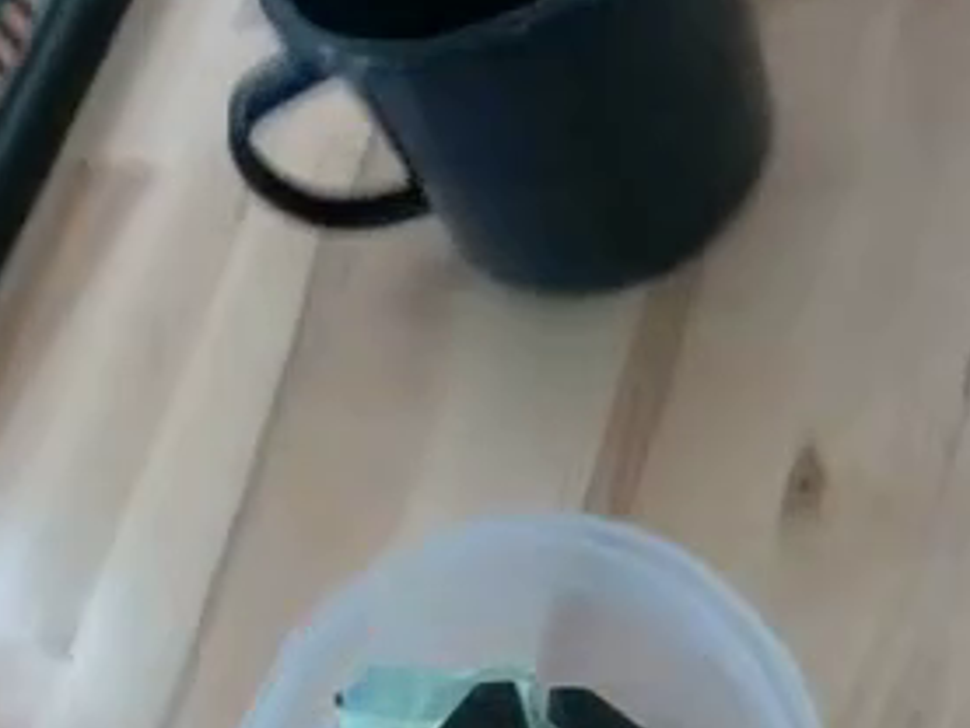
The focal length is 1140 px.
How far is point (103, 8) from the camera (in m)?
0.404
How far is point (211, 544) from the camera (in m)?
0.302
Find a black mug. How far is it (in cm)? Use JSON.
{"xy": [537, 26], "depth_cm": 20.2}
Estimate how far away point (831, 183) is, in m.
0.265
